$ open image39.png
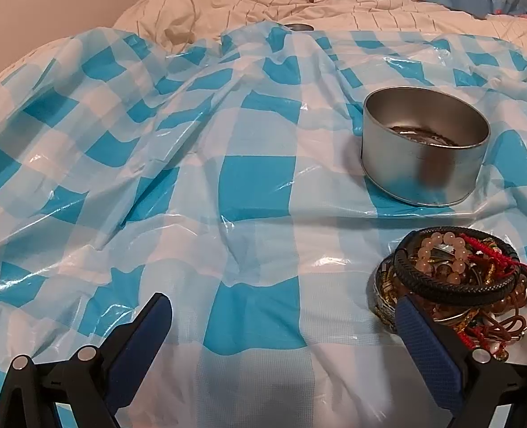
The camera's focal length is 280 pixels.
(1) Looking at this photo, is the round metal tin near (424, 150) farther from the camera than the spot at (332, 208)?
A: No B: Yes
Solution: A
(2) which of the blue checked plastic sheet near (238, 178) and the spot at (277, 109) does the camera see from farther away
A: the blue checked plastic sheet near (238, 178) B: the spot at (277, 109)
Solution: B
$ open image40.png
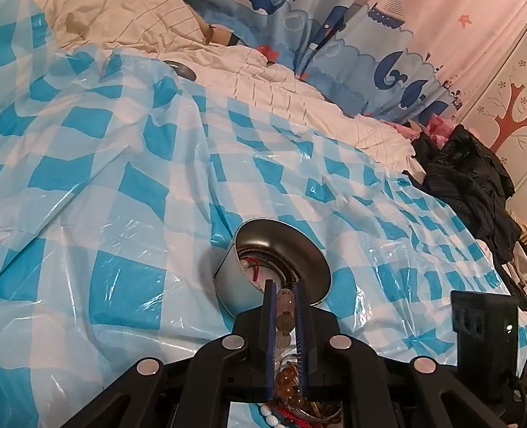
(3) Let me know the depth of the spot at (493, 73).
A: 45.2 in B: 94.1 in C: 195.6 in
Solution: A
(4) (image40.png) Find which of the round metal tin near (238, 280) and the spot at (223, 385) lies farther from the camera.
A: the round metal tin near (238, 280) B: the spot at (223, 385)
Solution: A
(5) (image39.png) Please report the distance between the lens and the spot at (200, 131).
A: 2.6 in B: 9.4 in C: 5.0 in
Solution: B
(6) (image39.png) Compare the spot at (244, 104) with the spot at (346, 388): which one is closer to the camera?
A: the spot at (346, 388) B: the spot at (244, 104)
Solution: A
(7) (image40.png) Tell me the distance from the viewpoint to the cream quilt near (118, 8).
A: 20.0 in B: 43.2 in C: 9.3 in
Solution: A
